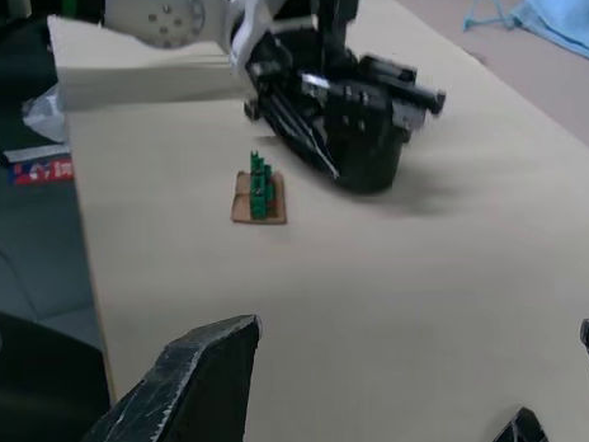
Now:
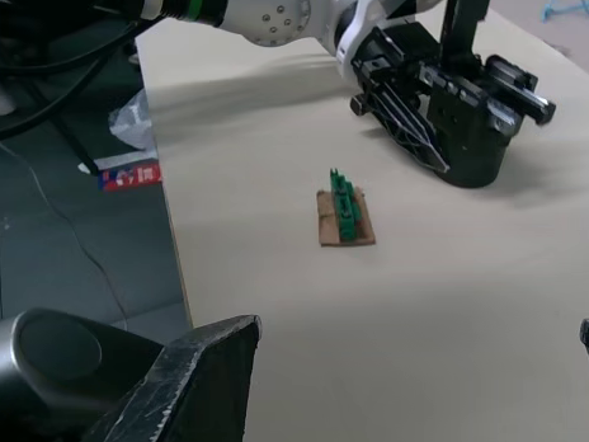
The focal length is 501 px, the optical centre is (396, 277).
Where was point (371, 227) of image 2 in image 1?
[284, 208]
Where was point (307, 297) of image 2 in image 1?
[217, 271]
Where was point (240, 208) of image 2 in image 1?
[153, 187]
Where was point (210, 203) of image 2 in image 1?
[121, 181]
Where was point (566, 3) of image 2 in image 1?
[485, 16]
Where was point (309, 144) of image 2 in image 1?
[227, 129]
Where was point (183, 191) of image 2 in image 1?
[93, 168]
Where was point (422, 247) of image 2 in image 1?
[332, 227]
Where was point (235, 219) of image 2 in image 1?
[147, 196]
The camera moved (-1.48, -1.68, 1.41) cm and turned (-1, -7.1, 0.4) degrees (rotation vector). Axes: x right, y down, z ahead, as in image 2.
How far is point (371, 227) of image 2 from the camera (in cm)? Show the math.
Match in image 1: (284, 208)
Lens distortion: small
Corrected for the turn = (284, 208) rotated by (1, 7.1, -0.4) degrees = (347, 201)
Shift in y = 201 - 227 = -26 px
Pixels from centre = 201 - 277 = -76 px
Depth = (focal length * move down - pixels from centre * move ahead) / shift = (501 * (-1.68) - (-76) * 1.41) / (-26) = (-841.68 - (-107.16)) / (-26) = -734.52 / (-26) = 28.3 cm
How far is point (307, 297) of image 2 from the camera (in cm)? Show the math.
Match in image 1: (217, 271)
Lens distortion: small
Corrected for the turn = (217, 271) rotated by (1, 7.1, -0.4) degrees = (284, 264)
Shift in y = 264 - 297 = -33 px
Pixels from centre = 264 - 277 = -13 px
Depth = (focal length * move down - pixels from centre * move ahead) / shift = (501 * (-1.68) - (-13) * 1.41) / (-33) = (-841.68 - (-18.33)) / (-33) = -823.35 / (-33) = 24.9 cm
